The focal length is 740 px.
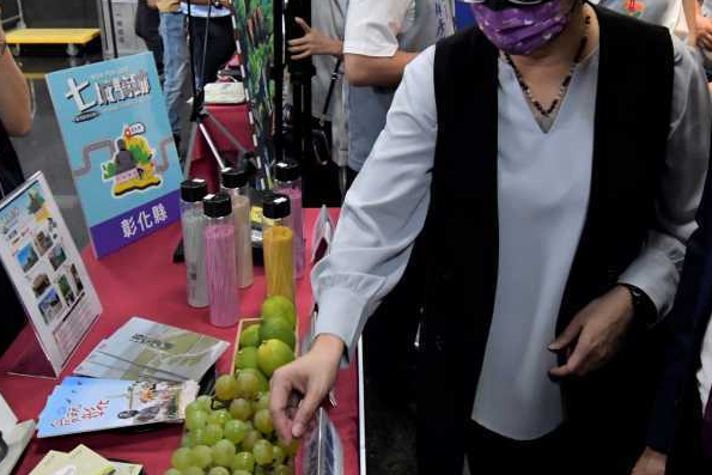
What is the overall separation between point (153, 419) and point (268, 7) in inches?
52.3

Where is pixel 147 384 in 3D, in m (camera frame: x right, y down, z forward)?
(-0.34, 0.23, 1.24)

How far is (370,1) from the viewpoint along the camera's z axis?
213 cm

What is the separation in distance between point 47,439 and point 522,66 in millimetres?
929

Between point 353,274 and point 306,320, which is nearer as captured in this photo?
point 353,274

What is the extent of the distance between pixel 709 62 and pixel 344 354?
2.33 meters

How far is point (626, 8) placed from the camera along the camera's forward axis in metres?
2.51

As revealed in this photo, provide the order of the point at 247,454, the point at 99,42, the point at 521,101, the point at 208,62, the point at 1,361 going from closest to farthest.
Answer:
the point at 247,454, the point at 521,101, the point at 1,361, the point at 208,62, the point at 99,42

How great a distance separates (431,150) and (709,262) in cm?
44

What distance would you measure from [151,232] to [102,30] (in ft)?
22.5

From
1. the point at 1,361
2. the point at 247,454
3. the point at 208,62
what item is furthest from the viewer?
the point at 208,62

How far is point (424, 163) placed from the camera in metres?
1.20

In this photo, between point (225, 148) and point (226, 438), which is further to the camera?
point (225, 148)

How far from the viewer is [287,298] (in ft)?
4.48

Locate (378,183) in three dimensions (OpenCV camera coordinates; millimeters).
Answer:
(38, -92, 1217)

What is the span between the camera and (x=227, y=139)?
7.68 ft

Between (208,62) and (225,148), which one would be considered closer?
(225,148)

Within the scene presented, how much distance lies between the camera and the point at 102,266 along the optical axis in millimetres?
1683

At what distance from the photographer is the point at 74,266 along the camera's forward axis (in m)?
1.39

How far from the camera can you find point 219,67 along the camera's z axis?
4.81 meters

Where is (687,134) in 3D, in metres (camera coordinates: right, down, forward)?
(0.54, -0.17, 1.17)

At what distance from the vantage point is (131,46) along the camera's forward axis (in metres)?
7.73

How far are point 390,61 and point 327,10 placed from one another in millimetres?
949
